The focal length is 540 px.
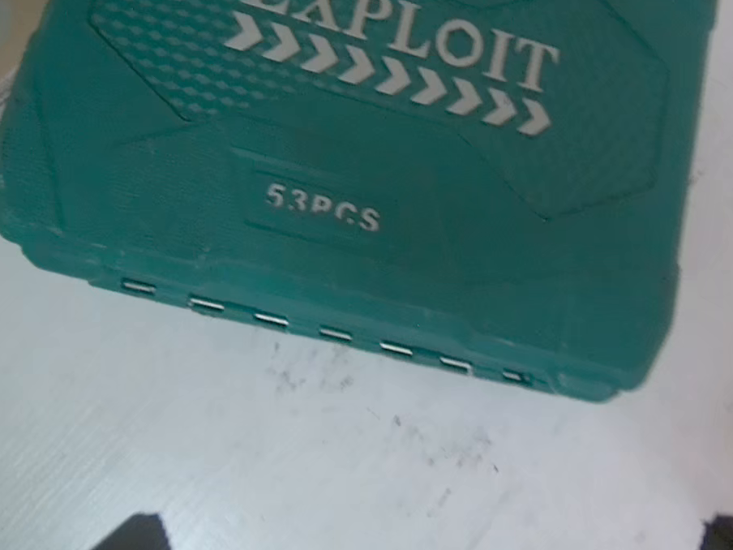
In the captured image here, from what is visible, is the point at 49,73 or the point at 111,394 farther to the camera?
the point at 111,394

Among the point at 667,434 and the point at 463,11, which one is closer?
the point at 463,11

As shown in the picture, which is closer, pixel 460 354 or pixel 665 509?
pixel 460 354

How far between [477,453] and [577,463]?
0.046 metres

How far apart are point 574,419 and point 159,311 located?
0.187 metres

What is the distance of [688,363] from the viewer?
24.5 cm

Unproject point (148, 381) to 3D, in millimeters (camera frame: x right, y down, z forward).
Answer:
(-87, 40, 240)

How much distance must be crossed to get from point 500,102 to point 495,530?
0.556 ft

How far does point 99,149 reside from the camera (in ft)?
0.619

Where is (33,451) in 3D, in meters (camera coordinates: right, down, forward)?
(-0.129, 0.064, 0.237)

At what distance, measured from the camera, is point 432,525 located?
0.782 ft

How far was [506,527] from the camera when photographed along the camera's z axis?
0.239 m

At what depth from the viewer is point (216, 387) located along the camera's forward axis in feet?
0.787

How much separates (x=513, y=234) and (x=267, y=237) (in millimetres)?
86

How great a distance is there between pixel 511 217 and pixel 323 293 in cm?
7.1

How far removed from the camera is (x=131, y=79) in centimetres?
19.0

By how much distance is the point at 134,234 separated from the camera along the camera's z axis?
0.616 feet

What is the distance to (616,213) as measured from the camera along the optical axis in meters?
0.191

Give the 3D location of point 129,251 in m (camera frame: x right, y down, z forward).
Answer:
(-0.076, -0.008, 0.188)

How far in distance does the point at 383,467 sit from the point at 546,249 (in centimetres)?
11.4

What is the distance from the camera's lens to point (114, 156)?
18.9 centimetres
